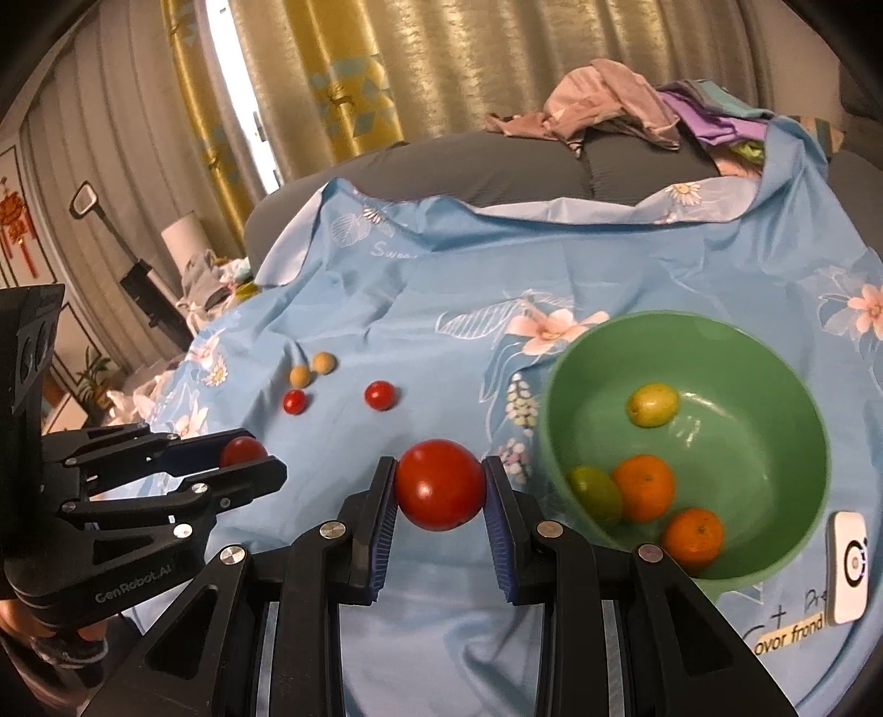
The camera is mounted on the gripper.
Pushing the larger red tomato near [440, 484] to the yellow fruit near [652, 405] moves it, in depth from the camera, farther
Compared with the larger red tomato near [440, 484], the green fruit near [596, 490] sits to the right in the photo.
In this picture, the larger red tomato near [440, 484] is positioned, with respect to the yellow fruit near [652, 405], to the left.
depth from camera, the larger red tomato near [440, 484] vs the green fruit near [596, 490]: closer
